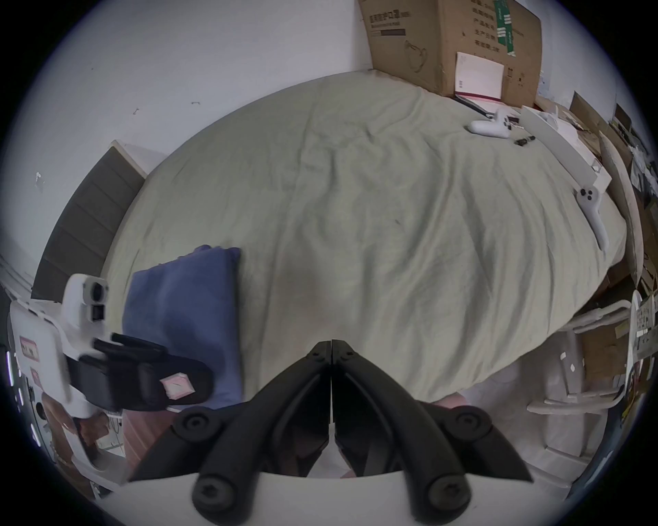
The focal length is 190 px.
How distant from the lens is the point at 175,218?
0.337 metres

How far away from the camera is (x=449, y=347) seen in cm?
13.7

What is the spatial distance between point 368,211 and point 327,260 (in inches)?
2.99

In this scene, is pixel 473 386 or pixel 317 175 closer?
pixel 473 386

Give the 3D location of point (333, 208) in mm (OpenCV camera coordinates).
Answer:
(6, -67, 230)

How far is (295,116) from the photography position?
41.3 cm

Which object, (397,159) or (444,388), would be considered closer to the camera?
(444,388)

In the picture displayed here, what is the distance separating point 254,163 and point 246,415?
0.398 m

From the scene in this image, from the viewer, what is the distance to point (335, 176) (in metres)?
0.255

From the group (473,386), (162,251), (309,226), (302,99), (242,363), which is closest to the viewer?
(473,386)

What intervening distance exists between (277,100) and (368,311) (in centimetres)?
82.8

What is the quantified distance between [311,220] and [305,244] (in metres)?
0.034

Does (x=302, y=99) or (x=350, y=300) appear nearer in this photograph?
(x=350, y=300)

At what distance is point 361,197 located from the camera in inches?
9.00

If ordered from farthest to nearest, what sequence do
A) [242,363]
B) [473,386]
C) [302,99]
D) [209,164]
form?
[302,99] → [209,164] → [242,363] → [473,386]

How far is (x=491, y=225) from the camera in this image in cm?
17.2

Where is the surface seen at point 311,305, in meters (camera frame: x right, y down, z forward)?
(-0.017, 0.040, 0.184)

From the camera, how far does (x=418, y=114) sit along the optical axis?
0.306 m

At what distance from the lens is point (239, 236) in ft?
0.820

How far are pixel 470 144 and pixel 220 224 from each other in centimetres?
44.6

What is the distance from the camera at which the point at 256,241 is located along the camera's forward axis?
23.7 centimetres

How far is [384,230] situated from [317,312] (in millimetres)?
109

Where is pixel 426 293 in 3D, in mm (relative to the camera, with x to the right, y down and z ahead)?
(90, 28, 162)
